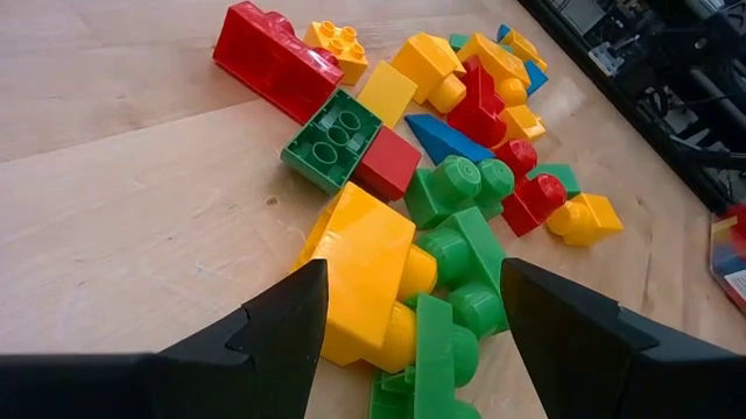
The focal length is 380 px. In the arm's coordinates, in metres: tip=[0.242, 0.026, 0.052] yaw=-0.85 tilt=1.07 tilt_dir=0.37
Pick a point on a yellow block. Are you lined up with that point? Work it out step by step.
Yellow block: at (363, 274)
Where the gripper would land, going straight down: (348, 317)
Offset right in the image ≈ 0.004 m
Offset up in the image ≈ 0.019 m
Image right, in the arm's axes = (cos(yaw), sin(yaw)) = (cos(-0.85), sin(-0.85)) = (0.660, -0.751)
Image up, in the arm's axes = (-sin(yaw), cos(yaw)) = (0.751, 0.660)
Move = offset right · image right + offset up · image up = 0.004 · (0.660, -0.751) + 0.019 · (0.751, 0.660) = (0.017, 0.010) m
New position = tip + move = (0.242, 0.026) + (0.017, 0.010) = (0.259, 0.036) m
Distance to move = √(0.017² + 0.010²) = 0.01972 m
Lined up (within 0.02 m)? 0.01972 < 0.02, so yes
